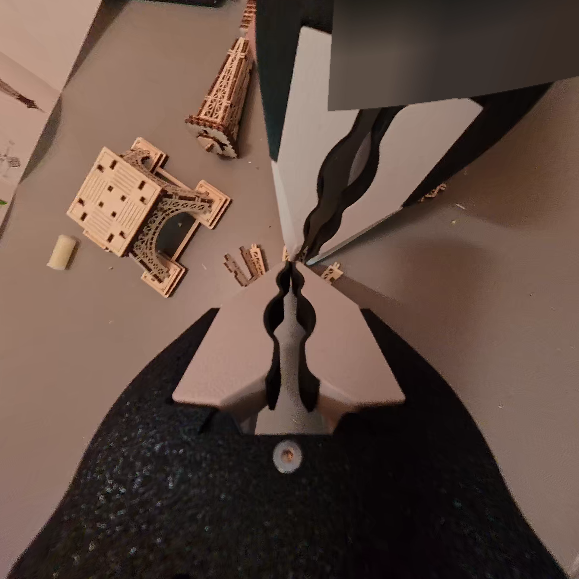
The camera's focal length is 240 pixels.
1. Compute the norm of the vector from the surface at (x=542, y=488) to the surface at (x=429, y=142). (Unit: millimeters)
204 millimeters
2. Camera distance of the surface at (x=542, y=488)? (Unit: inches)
5.6 inches
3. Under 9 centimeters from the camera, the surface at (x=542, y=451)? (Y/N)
N
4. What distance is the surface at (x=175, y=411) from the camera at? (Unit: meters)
0.062 meters
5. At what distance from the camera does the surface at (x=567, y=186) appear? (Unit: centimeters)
13.8 centimeters
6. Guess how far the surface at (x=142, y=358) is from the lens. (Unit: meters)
0.181 meters
